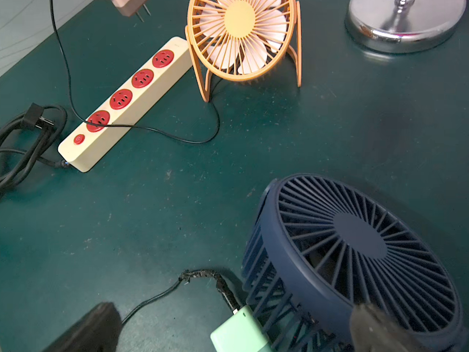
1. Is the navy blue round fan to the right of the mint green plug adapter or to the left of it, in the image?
right
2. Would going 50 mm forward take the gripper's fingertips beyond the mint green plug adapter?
no
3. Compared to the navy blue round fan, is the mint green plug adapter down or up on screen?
down
